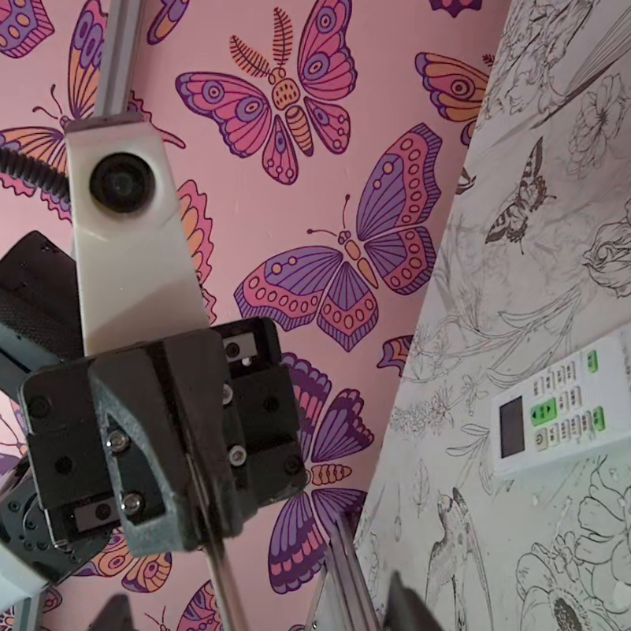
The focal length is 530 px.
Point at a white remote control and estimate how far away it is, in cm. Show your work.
Location: (621, 395)
Opposite edges: (579, 351), (604, 452)
Size in pixels = √((604 − 579)² + (452 − 351)²) = 104 px
Physical size ≈ 5.4 cm
Distance from the camera = focal length × physical size ÷ size in pixels = 530 × 5.4 ÷ 104 = 27.5 cm
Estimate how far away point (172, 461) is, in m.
0.136
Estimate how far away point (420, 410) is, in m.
0.540
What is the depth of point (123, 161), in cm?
17.9
